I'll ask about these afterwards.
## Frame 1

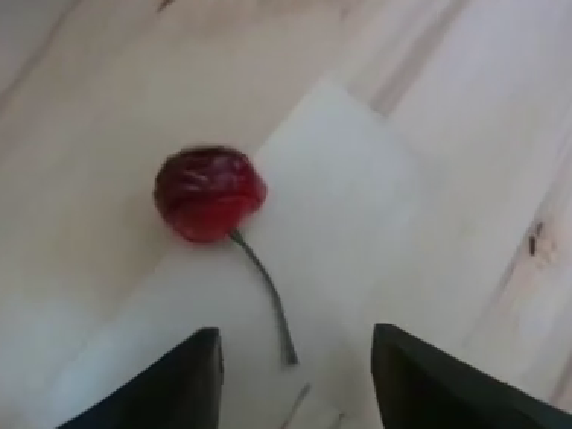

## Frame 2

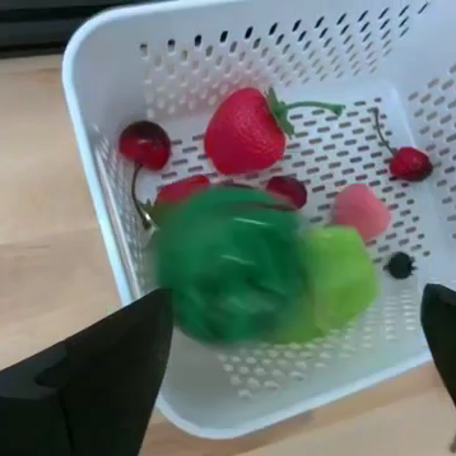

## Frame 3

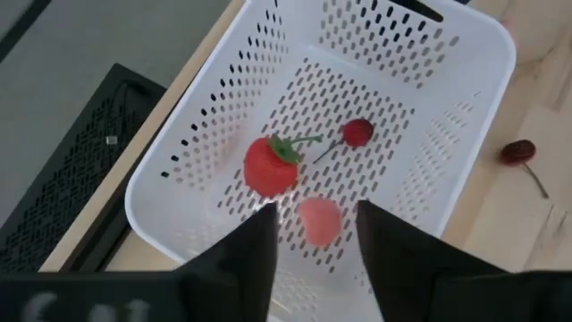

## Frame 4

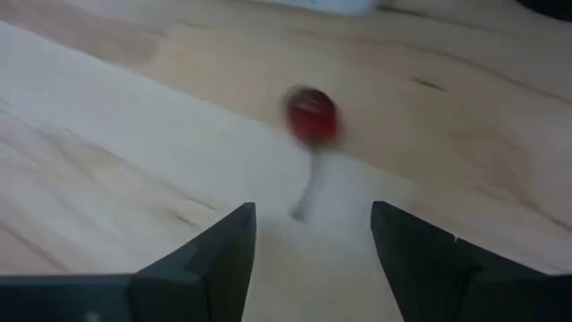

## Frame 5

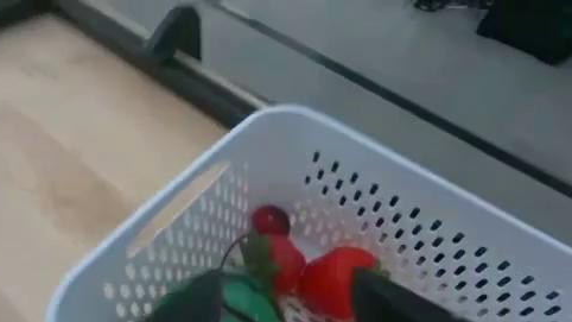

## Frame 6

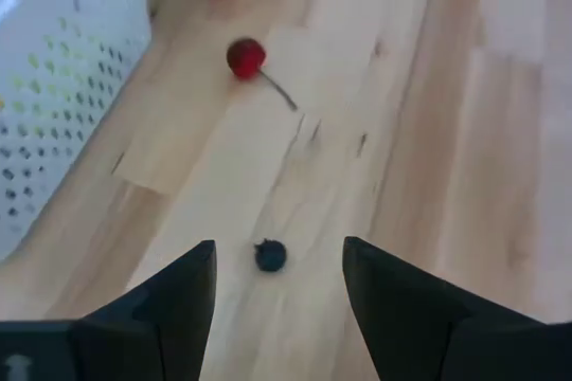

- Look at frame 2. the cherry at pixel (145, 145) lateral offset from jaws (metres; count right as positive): -0.067
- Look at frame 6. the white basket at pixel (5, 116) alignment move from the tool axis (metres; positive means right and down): [-0.100, -0.039]
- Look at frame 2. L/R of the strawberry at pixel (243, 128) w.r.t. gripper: left
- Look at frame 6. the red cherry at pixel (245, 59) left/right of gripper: left
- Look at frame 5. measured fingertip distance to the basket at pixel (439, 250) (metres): 0.124
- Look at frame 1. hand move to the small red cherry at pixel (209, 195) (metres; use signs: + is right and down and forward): [-0.018, -0.034, +0.003]
